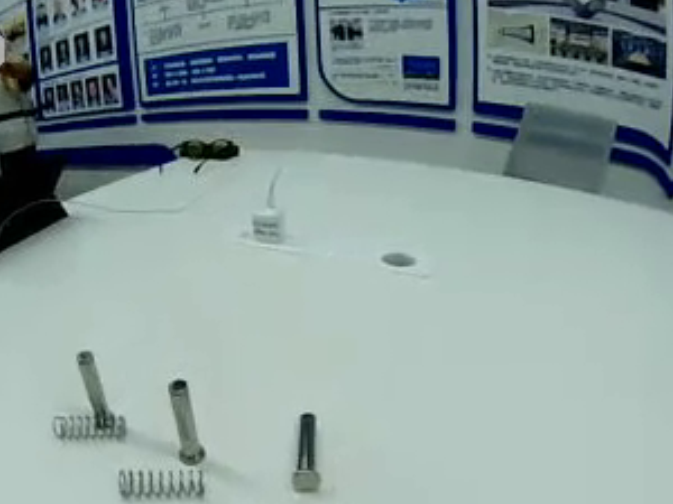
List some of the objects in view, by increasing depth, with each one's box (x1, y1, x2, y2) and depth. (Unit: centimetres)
metal bolt: [292, 412, 321, 493], 25.4 cm
metal spring: [117, 468, 204, 500], 26.7 cm
metal bolt: [168, 379, 206, 466], 28.1 cm
metal bolt: [76, 352, 114, 428], 28.9 cm
metal spring: [52, 414, 126, 441], 31.2 cm
gray mesh chair: [505, 103, 615, 193], 142.3 cm

